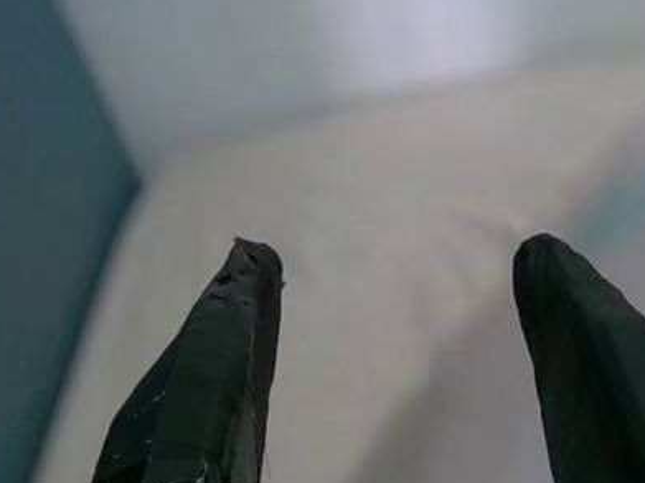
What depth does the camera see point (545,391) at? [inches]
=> Roughly 3.6 inches.
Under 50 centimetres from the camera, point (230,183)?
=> No.
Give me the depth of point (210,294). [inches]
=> Roughly 3.5 inches.
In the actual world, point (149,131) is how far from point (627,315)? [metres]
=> Roughly 0.766 metres.
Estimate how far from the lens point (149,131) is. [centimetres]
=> Roughly 79.4 centimetres.
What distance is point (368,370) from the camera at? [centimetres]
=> Roughly 46.6 centimetres.
